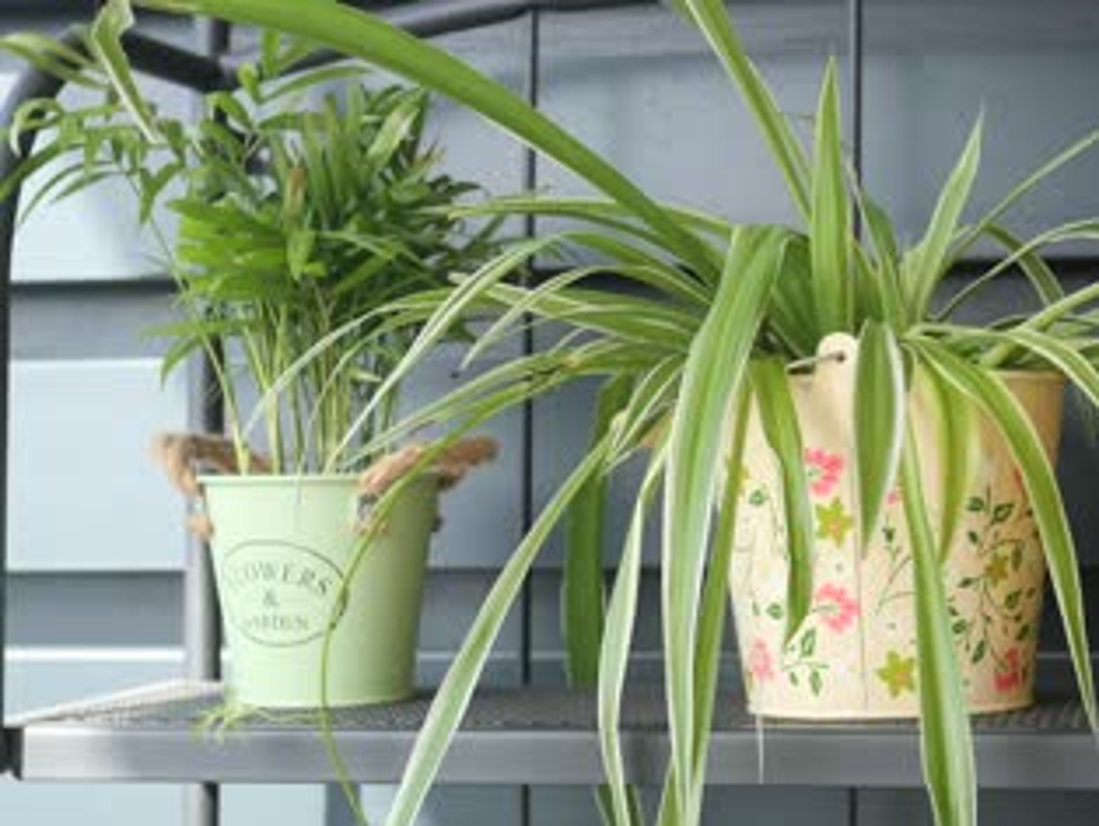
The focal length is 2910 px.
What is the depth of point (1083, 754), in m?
1.13
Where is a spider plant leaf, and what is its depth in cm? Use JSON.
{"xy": [705, 460], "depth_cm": 104.1}
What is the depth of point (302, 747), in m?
1.19
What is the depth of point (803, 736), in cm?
114.0
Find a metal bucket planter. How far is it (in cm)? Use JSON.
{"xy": [880, 572], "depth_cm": 115.7}
